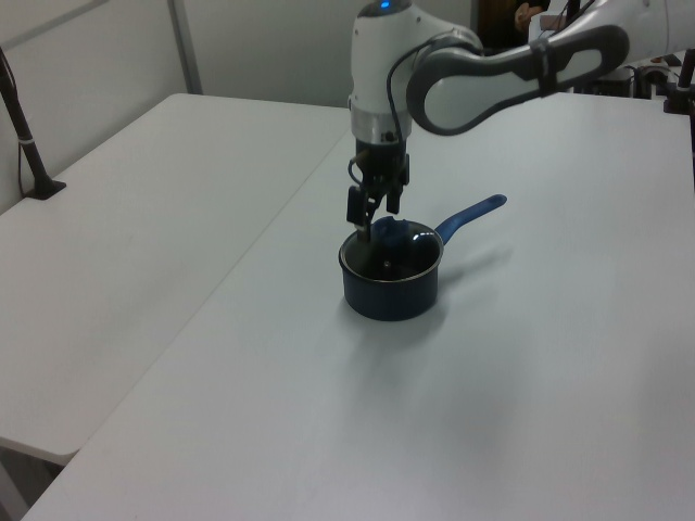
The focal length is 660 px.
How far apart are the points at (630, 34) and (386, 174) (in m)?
0.359
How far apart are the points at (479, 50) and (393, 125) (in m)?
0.148
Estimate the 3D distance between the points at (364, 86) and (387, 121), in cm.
5.6
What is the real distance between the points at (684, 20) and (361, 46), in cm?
38.0
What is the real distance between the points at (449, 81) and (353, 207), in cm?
26.1
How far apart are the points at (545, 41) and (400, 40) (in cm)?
17.8
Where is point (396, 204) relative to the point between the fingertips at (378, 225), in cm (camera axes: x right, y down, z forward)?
3.0, -3.4, 1.4
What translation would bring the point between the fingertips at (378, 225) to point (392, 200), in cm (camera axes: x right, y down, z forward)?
2.3, -4.1, 1.4
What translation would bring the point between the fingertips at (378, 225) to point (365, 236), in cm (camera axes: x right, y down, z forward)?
-2.2, 1.9, -4.4
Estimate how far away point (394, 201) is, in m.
1.069
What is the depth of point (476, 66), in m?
0.765
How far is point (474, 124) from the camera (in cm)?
80.8
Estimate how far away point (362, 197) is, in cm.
94.8
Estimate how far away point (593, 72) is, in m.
0.772
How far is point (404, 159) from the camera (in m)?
0.966
